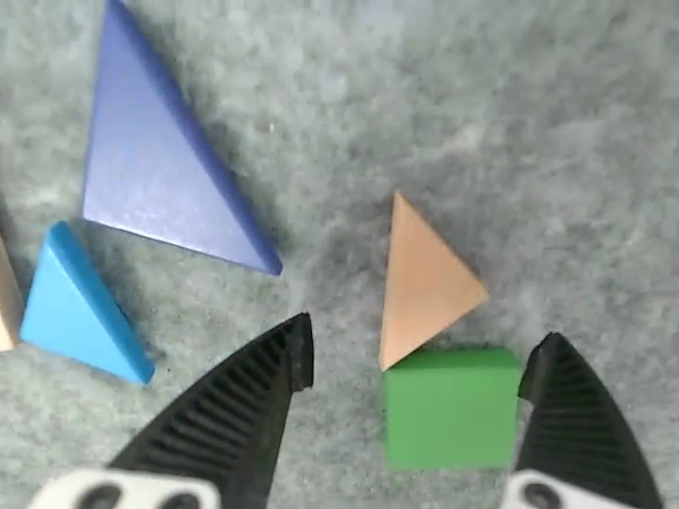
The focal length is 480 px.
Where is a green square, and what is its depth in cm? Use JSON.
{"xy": [453, 407], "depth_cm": 13.0}
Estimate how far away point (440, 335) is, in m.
0.131
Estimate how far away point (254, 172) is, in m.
0.116
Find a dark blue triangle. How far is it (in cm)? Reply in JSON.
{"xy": [154, 171], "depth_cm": 10.9}
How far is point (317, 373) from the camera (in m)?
0.137
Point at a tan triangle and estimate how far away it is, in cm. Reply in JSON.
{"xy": [423, 282], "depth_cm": 11.8}
